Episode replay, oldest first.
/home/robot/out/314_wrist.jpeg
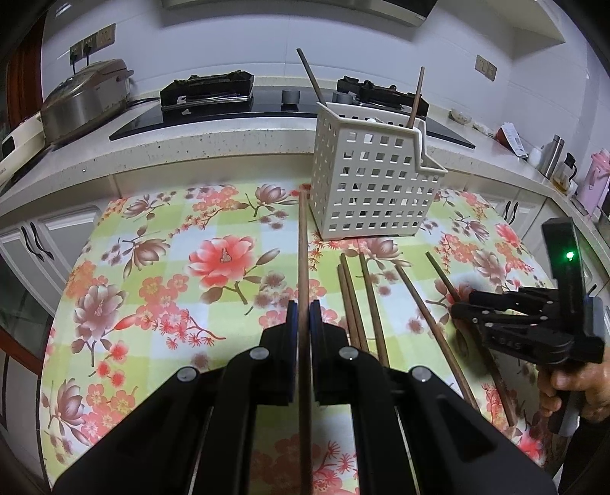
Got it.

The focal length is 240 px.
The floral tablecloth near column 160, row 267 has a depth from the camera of 0.231 m.
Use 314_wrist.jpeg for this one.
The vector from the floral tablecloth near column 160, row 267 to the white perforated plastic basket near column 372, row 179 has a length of 0.249 m.
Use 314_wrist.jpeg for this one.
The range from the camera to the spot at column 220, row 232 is 0.278 m.
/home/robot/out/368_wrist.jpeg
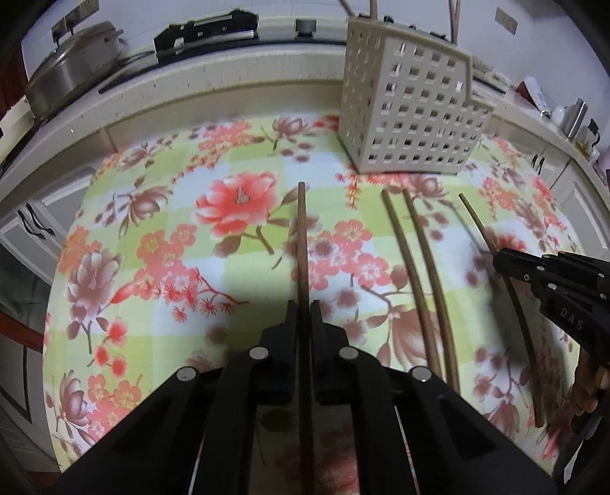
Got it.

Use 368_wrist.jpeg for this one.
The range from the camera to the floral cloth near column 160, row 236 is 0.176 m.
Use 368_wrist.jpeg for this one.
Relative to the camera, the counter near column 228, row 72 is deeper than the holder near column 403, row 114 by 0.044 m.
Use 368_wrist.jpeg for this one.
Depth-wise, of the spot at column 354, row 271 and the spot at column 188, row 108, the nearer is the spot at column 354, row 271.
